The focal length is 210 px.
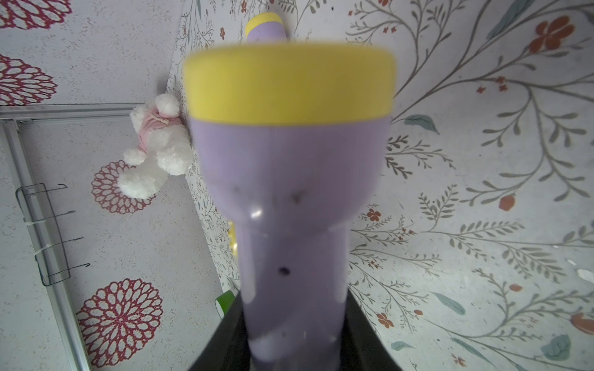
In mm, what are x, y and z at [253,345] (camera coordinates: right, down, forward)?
(-14, 54, 73)

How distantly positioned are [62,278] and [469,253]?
85.9cm

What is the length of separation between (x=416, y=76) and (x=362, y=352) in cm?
18.0

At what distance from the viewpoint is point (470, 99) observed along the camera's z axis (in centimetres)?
14.5

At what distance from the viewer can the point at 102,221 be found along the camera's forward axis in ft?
2.068

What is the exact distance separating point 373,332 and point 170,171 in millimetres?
515

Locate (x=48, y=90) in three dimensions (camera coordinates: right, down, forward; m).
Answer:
(-0.649, -0.225, 0.545)

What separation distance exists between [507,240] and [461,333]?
9.5 cm

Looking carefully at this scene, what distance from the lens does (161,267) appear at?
696 millimetres

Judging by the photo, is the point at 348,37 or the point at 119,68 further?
the point at 119,68

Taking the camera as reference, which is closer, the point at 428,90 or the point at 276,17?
the point at 428,90

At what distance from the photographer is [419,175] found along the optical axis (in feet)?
0.592

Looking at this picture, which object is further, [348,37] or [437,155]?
[348,37]

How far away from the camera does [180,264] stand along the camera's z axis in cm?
73.1

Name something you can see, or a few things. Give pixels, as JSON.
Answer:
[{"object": "flashlight", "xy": [289, 161]}]

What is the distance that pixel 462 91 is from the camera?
0.147 metres

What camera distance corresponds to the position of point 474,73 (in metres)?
0.141

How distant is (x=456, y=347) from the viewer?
0.193 m
